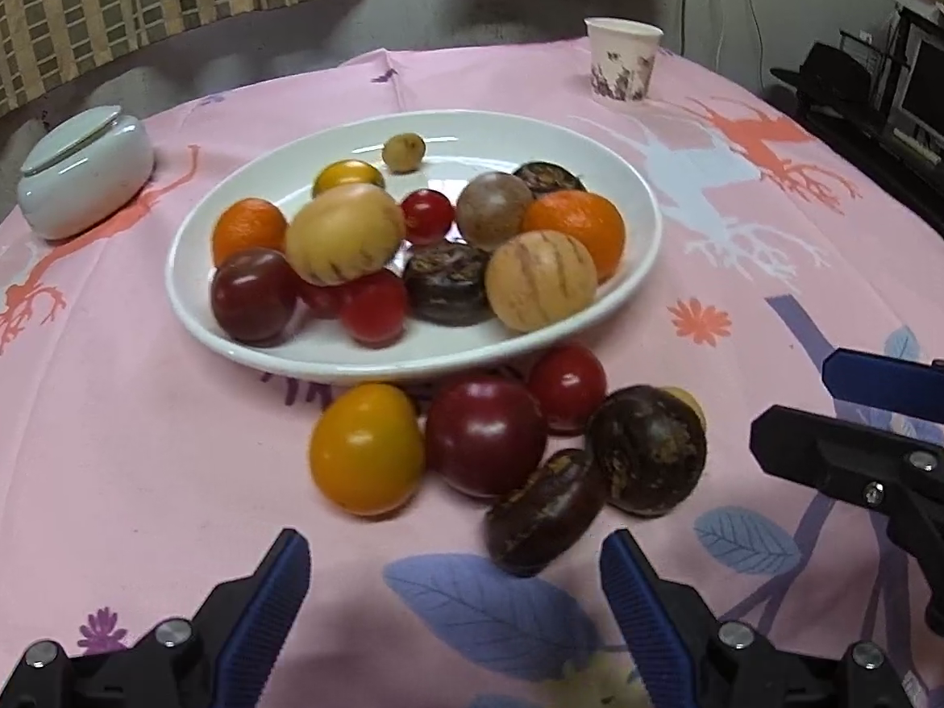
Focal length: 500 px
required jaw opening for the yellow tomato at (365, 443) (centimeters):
3.6
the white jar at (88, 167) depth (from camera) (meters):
0.285
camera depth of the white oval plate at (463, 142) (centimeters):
30.7
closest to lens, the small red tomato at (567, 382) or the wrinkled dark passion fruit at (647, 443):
wrinkled dark passion fruit
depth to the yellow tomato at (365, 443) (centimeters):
14.9
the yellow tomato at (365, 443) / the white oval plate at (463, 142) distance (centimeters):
25.1
